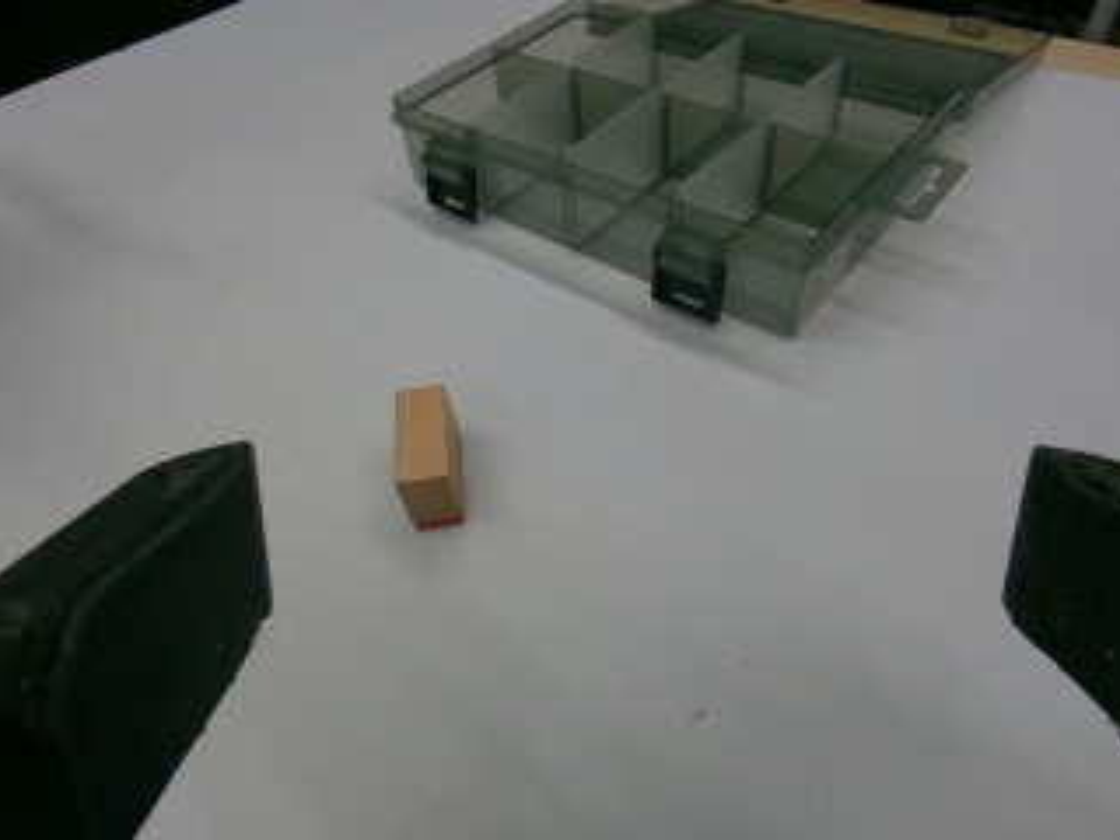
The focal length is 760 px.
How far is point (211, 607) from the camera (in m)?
0.07
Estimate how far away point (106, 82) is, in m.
0.46
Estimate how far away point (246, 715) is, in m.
0.19
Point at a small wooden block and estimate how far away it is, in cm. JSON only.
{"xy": [428, 463], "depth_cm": 20.9}
